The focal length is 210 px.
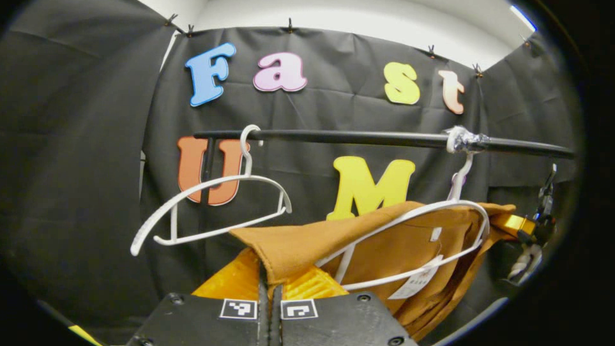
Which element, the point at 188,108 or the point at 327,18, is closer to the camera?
the point at 188,108

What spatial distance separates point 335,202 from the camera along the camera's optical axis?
70.9 centimetres

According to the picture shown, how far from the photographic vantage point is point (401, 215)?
0.528 feet

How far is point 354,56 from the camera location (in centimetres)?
72.4

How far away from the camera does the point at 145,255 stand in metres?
0.610

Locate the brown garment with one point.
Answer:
[311,244]

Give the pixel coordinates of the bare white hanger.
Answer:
(212, 203)

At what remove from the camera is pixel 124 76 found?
44.3cm

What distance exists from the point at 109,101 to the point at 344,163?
892 millimetres

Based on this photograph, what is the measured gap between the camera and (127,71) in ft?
1.472

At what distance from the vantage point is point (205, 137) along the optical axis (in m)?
0.337

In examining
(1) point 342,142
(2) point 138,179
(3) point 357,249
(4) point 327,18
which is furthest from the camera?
(4) point 327,18

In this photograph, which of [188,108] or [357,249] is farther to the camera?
[188,108]

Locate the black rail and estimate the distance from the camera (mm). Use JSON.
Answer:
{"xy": [375, 138], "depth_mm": 209}

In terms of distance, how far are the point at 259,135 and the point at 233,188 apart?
0.467 meters

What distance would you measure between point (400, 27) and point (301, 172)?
1738mm

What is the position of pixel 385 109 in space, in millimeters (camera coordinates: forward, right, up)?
(721, 313, 269)

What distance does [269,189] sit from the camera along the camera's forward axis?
0.697 m

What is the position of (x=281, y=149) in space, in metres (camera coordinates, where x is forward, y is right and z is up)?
(0.698, -0.090, 0.091)

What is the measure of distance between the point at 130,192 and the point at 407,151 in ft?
3.560
